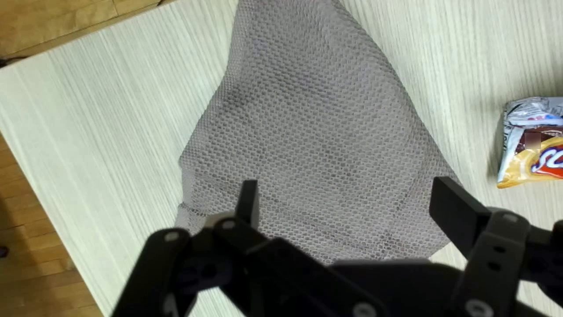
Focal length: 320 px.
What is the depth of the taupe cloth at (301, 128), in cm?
32.3
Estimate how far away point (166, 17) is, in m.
0.311
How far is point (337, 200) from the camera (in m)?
0.338
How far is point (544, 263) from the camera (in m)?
0.113
